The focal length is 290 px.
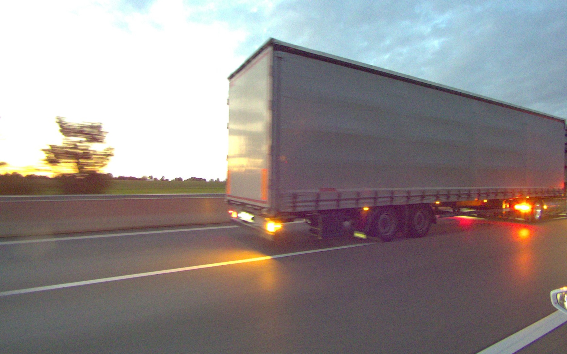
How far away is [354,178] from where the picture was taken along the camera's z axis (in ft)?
20.9

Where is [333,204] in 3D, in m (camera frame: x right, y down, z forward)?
(0.99, 0.51, 6.01)

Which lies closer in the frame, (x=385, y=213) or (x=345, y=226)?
(x=345, y=226)

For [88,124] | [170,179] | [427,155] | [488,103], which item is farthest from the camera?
[88,124]

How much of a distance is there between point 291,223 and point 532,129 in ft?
34.7

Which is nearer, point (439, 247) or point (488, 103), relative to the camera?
point (439, 247)

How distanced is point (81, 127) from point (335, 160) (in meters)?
28.8

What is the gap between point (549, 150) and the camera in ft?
39.2

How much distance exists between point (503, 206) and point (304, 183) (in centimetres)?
843

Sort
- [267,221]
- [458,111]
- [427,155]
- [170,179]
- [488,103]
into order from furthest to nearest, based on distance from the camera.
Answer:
[488,103] → [458,111] → [427,155] → [267,221] → [170,179]

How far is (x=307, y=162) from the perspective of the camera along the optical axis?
5.75 metres

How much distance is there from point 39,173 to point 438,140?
30.7m

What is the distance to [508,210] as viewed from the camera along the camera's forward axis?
32.7 ft

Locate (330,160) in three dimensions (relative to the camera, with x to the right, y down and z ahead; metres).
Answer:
(0.92, -0.36, 6.00)

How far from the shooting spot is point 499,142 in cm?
949

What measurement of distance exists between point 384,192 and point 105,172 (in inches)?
1122

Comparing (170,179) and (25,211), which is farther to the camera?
(25,211)

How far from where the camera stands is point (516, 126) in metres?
9.98

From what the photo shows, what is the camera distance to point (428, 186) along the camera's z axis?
7.67 m

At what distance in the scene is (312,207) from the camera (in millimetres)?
5816

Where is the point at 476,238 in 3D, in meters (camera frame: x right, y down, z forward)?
(5.05, 1.51, 7.69)

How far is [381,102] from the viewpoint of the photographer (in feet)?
22.3

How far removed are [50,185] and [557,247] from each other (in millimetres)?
32496
